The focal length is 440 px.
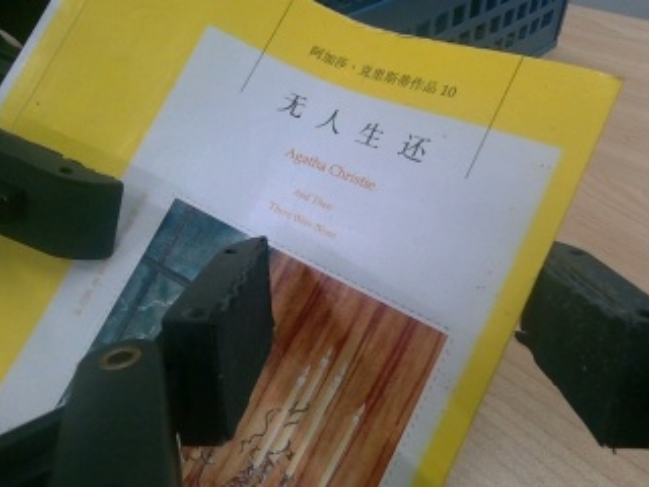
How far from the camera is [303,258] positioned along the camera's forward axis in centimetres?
11.8

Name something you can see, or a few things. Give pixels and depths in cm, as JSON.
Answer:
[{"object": "cover", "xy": [388, 203], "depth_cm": 11.4}]

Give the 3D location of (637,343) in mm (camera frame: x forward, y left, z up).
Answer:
(62, -47, -15)

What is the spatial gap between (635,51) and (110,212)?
42.0 cm

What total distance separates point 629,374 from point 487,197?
0.05 m

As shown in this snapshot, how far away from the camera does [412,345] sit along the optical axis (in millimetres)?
105

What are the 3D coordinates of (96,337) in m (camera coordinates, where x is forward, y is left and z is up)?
(0.129, 0.064, -0.027)

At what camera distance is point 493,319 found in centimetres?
8.8

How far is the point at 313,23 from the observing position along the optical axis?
131 millimetres

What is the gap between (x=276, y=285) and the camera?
11.8 centimetres

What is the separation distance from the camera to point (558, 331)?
7.9 centimetres

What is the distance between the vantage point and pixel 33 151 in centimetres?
11.9

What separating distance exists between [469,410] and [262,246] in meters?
0.06

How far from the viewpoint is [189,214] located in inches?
5.09

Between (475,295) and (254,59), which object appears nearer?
(475,295)

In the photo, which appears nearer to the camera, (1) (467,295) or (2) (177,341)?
(2) (177,341)

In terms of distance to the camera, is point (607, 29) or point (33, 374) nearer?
point (33, 374)

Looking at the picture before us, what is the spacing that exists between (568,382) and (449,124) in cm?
6.8
